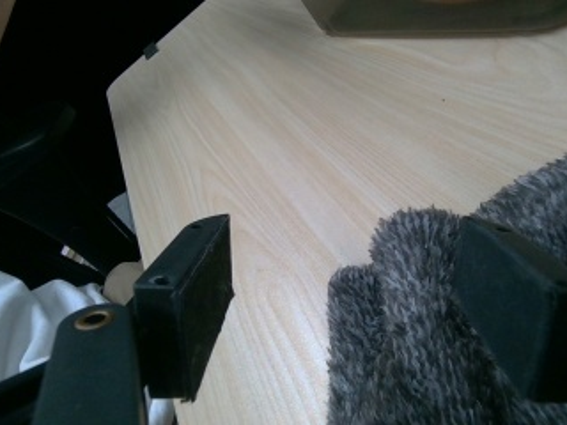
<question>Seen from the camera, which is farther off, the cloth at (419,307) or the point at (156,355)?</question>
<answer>cloth at (419,307)</answer>
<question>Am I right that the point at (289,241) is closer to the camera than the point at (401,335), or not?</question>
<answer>No</answer>
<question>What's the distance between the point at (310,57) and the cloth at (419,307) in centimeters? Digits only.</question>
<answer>24.8</answer>
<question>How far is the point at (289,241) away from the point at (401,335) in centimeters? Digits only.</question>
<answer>10.7</answer>
